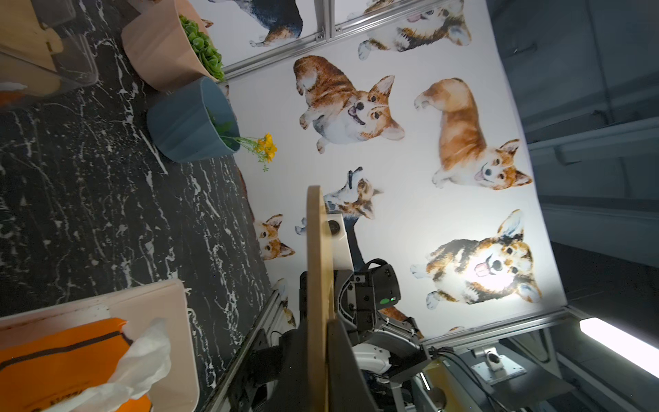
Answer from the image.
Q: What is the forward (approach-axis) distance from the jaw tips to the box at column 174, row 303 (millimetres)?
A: 113 mm
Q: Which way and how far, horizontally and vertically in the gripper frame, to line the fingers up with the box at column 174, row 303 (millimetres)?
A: left: 160 mm, then down: 116 mm
